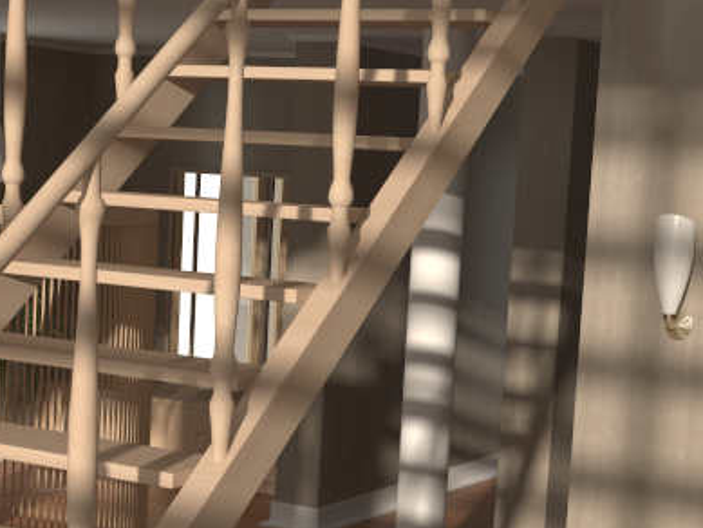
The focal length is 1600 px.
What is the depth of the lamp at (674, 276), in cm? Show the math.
Endpoints: (676, 214), (671, 338)
Actual size ~ 34.3 cm
Apparent size = sqrt((676 - 671)**2 + (338 - 214)**2) = 124 px
Depth = focal length * actual size / apparent size = 1600 * 34.3 / 124 = 442.6 cm
